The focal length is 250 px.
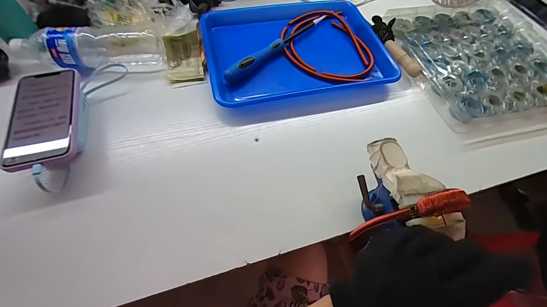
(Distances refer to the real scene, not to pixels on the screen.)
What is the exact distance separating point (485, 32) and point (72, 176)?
0.81 m

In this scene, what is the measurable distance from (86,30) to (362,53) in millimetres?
502

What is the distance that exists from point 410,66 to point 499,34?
0.25 m

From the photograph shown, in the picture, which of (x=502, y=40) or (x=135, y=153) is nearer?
(x=135, y=153)

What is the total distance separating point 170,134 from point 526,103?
60.3 centimetres

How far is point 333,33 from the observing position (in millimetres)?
530

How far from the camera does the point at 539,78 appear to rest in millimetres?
479

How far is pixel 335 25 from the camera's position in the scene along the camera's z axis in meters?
0.54

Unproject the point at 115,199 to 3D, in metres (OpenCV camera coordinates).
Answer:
(-0.239, 0.069, 0.384)

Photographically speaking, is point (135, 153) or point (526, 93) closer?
point (135, 153)

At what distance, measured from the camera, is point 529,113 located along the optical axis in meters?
0.45

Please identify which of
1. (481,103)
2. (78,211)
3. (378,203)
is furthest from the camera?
(481,103)

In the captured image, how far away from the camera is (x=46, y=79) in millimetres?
401

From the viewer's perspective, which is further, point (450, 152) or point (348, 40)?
point (348, 40)

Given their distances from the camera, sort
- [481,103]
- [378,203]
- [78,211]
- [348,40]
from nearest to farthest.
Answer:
[378,203] → [78,211] → [481,103] → [348,40]

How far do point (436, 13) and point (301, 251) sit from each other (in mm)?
581

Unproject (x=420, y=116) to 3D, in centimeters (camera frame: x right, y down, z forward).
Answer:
(26.2, -6.6, 45.5)

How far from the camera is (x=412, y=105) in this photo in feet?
1.48

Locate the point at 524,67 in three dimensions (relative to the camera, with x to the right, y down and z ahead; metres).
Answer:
(0.482, -0.166, 0.491)

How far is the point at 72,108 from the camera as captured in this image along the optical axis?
14.05 inches

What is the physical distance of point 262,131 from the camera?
40.6cm

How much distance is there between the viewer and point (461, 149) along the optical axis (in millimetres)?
454

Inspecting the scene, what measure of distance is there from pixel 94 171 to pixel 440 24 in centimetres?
73.1
